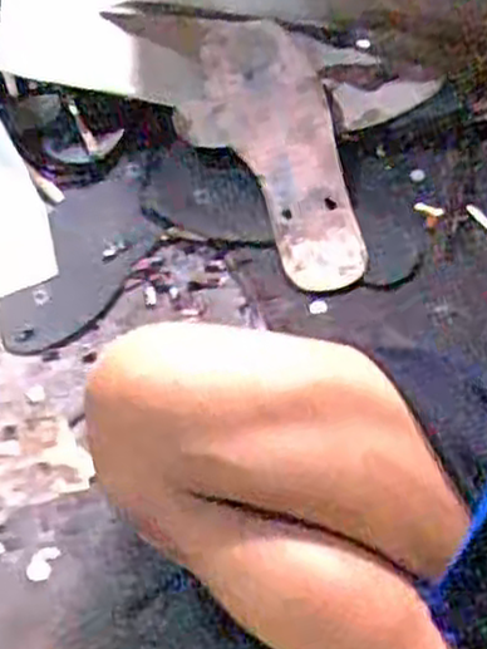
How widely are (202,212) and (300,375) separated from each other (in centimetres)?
29.7

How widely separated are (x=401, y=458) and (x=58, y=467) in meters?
0.276

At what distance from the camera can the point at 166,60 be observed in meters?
0.788

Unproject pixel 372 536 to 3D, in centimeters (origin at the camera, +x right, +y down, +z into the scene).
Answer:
(6.4, 10.5, 46.2)

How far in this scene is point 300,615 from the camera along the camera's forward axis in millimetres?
466

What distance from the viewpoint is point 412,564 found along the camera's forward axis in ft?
1.490

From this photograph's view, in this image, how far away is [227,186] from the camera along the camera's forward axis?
760 mm

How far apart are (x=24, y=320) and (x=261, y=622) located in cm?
34.8

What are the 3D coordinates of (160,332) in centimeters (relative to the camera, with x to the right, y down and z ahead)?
(-4.8, 0.4, 53.4)

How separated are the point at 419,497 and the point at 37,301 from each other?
1.266ft

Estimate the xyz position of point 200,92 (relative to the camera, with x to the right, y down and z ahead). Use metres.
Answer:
(-0.038, -0.203, 0.797)

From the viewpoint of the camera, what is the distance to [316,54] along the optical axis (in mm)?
784

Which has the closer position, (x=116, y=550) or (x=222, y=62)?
(x=116, y=550)

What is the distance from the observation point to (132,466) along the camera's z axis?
49.5cm

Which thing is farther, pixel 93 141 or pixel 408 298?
pixel 93 141

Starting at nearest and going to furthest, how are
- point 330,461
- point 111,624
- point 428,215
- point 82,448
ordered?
1. point 330,461
2. point 111,624
3. point 82,448
4. point 428,215

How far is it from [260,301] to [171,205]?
123 millimetres

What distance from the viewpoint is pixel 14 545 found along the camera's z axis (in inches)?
24.30

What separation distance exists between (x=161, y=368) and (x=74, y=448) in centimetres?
17.6

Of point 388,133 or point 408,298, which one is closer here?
point 408,298

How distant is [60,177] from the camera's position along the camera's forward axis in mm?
793

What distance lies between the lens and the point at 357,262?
71.4 cm

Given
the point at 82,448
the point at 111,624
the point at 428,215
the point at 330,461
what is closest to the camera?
the point at 330,461
